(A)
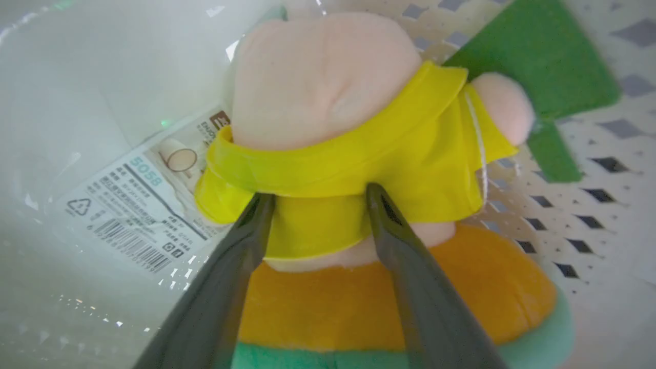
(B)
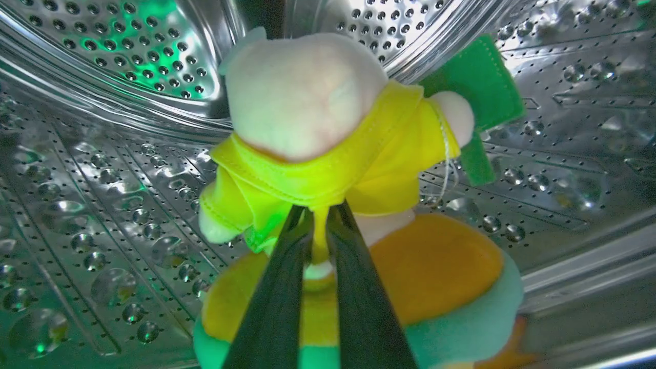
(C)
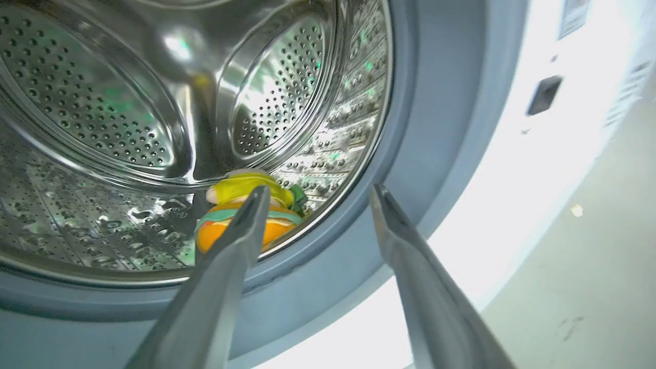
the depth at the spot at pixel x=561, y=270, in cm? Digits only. 52.8
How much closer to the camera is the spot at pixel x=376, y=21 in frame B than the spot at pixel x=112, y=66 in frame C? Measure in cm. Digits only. 9.9
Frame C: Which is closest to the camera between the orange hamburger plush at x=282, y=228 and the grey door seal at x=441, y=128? grey door seal
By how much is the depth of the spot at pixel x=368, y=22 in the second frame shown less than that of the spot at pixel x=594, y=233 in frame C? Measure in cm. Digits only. 34.0
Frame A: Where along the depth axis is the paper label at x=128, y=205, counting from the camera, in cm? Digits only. 12.1
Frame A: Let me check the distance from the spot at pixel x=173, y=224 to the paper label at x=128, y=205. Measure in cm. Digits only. 2.3
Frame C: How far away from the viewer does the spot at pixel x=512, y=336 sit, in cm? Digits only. 44.7
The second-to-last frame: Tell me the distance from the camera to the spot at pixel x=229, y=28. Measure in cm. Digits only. 23.4
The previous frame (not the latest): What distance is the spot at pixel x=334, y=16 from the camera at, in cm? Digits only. 24.0
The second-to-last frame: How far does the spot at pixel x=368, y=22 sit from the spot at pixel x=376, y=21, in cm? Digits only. 0.8
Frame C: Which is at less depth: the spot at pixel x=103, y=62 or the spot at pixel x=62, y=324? spot at pixel x=62, y=324
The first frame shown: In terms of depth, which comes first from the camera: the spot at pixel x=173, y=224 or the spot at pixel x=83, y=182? spot at pixel x=83, y=182
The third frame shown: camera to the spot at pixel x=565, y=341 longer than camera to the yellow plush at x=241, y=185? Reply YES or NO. YES
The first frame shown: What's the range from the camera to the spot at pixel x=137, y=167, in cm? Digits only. 11.5
